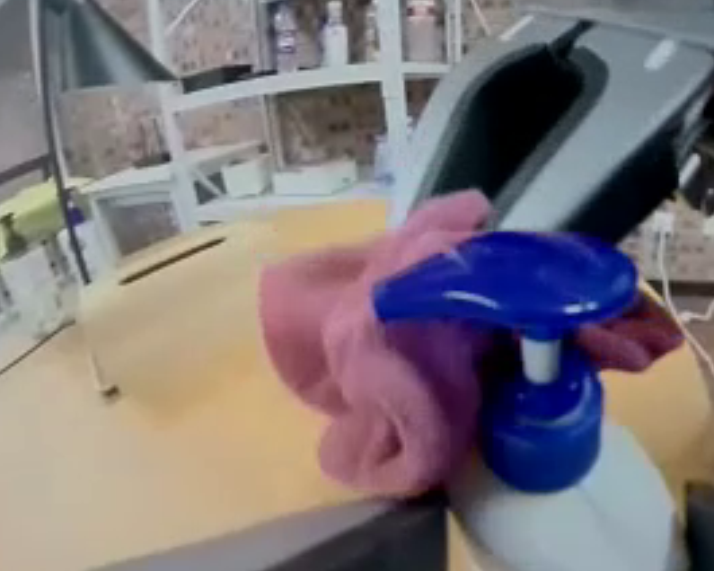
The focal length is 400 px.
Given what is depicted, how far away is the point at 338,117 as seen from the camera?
72.19 inches

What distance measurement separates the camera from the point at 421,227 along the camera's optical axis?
9.9cm

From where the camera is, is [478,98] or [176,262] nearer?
[478,98]

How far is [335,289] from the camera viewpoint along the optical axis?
0.099 m

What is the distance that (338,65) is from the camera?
112.8 centimetres

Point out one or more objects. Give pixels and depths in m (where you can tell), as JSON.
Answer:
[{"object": "pink cloth", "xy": [375, 375], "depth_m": 0.074}, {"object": "tabletop", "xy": [79, 486]}, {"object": "soap dispenser", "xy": [550, 459], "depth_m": 0.071}]

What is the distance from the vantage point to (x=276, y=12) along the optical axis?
1.731m

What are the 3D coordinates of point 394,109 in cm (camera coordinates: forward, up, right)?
(109.2, 47.8, 7.7)

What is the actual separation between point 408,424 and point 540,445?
0.030 m

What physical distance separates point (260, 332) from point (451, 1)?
141.4cm

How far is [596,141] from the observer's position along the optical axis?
80 mm

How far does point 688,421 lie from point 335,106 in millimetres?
1868

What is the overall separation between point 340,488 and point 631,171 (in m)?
0.260

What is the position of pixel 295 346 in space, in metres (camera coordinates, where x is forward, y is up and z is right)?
(0.100, -0.014, -0.014)

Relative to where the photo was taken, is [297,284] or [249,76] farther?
[249,76]

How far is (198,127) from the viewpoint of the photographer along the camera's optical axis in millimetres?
2268

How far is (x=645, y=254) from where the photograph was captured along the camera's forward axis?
1.379 metres
